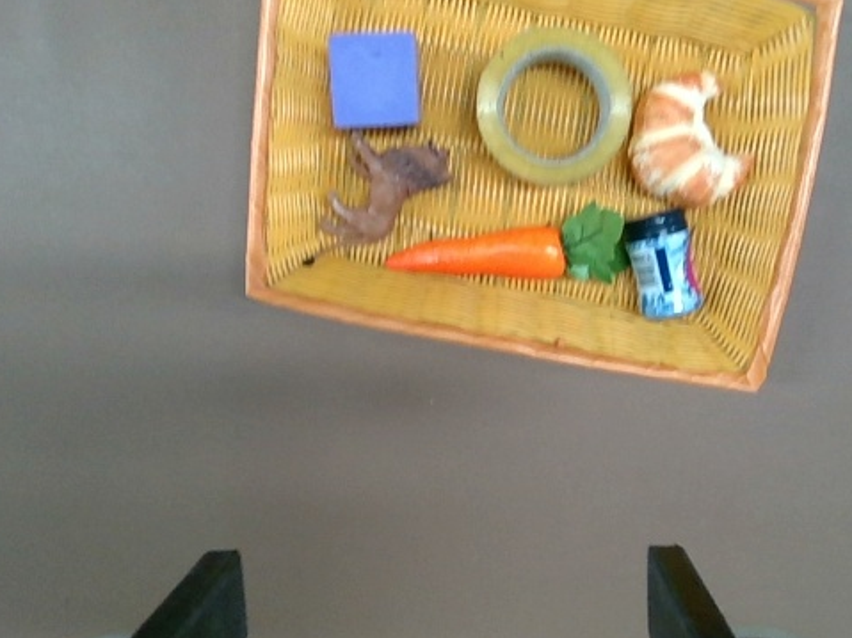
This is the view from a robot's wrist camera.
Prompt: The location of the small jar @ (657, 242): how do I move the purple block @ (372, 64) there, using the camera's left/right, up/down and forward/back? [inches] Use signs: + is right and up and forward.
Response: (8.1, -4.7, 1.3)

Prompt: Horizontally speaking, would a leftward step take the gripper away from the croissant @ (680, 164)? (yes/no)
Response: Yes

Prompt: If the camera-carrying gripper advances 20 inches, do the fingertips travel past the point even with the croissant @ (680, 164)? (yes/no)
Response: Yes

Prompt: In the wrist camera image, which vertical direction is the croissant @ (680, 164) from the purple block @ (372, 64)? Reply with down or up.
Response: down

